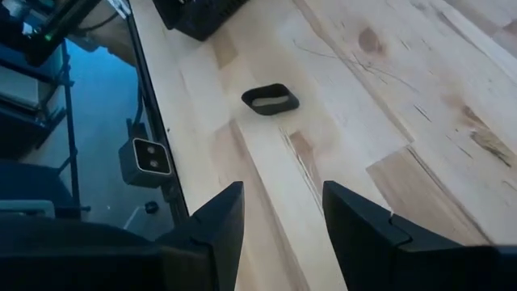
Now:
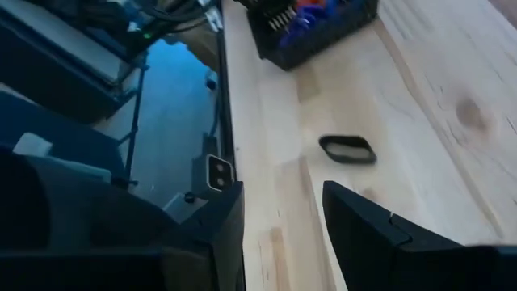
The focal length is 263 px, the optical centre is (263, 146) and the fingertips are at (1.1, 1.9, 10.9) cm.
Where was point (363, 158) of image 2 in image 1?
[284, 102]
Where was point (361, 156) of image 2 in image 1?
[283, 101]
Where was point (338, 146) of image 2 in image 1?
[262, 100]
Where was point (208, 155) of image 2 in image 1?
[133, 139]
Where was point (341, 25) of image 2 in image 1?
out of view
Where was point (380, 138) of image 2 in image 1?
[298, 81]
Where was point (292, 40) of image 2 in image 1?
[197, 4]
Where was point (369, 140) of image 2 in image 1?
[287, 85]
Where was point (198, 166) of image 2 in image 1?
[125, 153]
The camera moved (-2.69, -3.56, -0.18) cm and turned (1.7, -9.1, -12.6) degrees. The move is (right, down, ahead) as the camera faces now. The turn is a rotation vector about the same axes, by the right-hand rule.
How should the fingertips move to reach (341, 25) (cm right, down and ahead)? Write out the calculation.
In image 1: out of view, so can't triangulate
Estimated depth: about 30.9 cm
Right of the camera = (x - centre x) * depth / focal length = (341 - 263) * 30.9 / 263 = 9.2 cm
Down from the camera = (y - centre y) * depth / focal length = (25 - 146) * 30.9 / 263 = -14.2 cm
From the fingertips = (right, down, depth) - fingertips = (9.2, -14.2, 30.9) - (1.1, 1.9, 10.9) = (8.1, -16.1, 20.0) cm
Between the fingers? no
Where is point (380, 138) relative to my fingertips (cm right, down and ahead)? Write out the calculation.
In image 1: (298, 81)
Lens distortion: small
Corrected for the turn = (298, 81) rotated by (-1.7, 9.1, 12.6) degrees = (354, 101)
Shift in y = 101 - 138 = -37 px
Pixels from centre = 101 - 146 = -45 px
Depth = (focal length * move down - pixels from centre * move ahead) / shift = (263 * (-3.56) - (-45) * (-0.18)) / (-37) = (-936.28 - 8.1) / (-37) = -944.38 / (-37) = 25.5 cm
Right of the camera: about 11.5 cm
Down from the camera: about -0.7 cm
From the fingertips = (right, down, depth) - fingertips = (11.5, -0.7, 25.5) - (1.1, 1.9, 10.9) = (10.4, -2.6, 14.6) cm
Between the fingers? no
